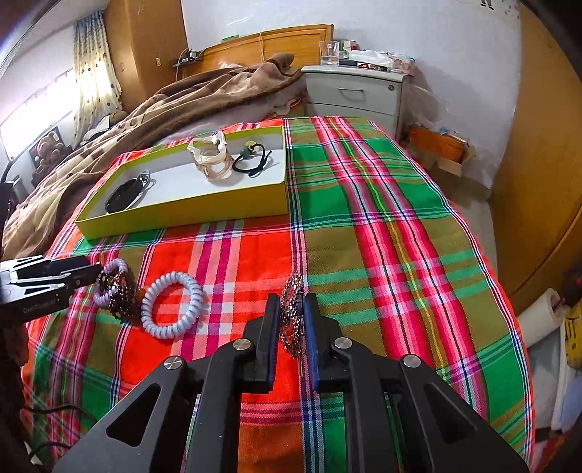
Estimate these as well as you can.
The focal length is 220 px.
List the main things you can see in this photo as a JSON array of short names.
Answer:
["plaid cloth", "open box with yellow-green sides", "coiled hair ties", "black hair tie", "dark speckled item in the gripper", "black gripper jaws", "brown blanket", "grey nightstand", "curtain", "cardboard box"]
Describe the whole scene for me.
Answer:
A black gripper reaches over a table covered with a brightly striped plaid cloth, with a dark speckled item between its jaws. An open box with yellow-green sides and several ring-shaped bands sit on the cloth. Behind the table are a bed with a brown blanket, a grey nightstand and a window with a curtain.
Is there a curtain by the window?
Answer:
Yes, there is.
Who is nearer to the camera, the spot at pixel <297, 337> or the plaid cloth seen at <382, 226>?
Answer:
the spot at pixel <297, 337>
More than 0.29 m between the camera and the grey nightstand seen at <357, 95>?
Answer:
yes
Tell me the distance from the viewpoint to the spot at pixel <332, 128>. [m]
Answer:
0.333 m
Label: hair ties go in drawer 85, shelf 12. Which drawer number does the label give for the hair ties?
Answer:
The label gives drawer 85.
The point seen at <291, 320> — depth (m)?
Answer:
0.112 m
